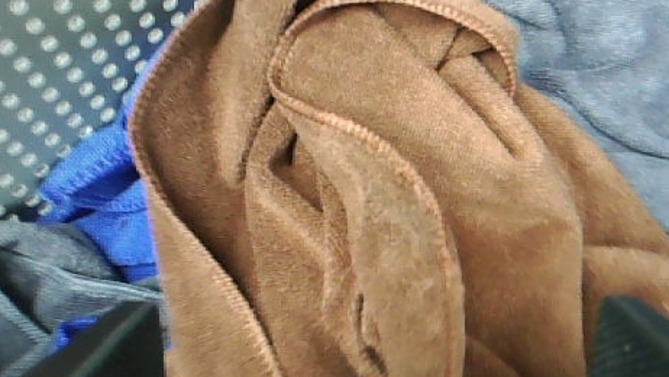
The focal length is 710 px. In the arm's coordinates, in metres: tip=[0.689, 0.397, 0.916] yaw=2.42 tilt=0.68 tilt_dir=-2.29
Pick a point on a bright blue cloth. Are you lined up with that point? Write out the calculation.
Bright blue cloth: pixel (91, 187)
Where the gripper would land if it went straight down: (368, 370)
Gap right in the picture: about -0.104 m
Gap up in the picture: about 0.067 m
Picture right, in the arm's axes = (cos(yaw), sin(yaw)) = (cos(2.42), sin(2.42)) = (-0.751, 0.661)
Picture up, in the arm's axes = (-sin(yaw), cos(yaw)) = (-0.661, -0.751)
Move = gap right * picture right + gap up * picture up = -0.104 * (-0.751, 0.661) + 0.067 * (-0.661, -0.751) = (0.034, -0.119) m
New position = tip + move = (0.689, 0.397) + (0.034, -0.119) = (0.723, 0.278) m
Distance to move = sqrt(0.034^2 + (-0.119)^2) = 0.124 m
Lined up (within 0.02 m)? 0.124 >= 0.02, so no
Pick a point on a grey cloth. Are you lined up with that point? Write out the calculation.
Grey cloth: pixel (640, 36)
Where the gripper would land if it went straight down: (368, 370)
Gap right in the picture: about 0.108 m
Gap up in the picture: about 0.130 m
Picture right, in the arm's axes = (cos(yaw), sin(yaw)) = (cos(2.42), sin(2.42)) = (-0.751, 0.661)
Picture up, in the arm's axes = (-sin(yaw), cos(yaw)) = (-0.661, -0.751)
Move = gap right * picture right + gap up * picture up = 0.108 * (-0.751, 0.661) + 0.130 * (-0.661, -0.751) = (-0.167, -0.026) m
New position = tip + move = (0.689, 0.397) + (-0.167, -0.026) = (0.522, 0.371) m
Distance to move = sqrt((-0.167)^2 + (-0.026)^2) = 0.169 m
Lined up (within 0.02 m)? 0.169 >= 0.02, so no
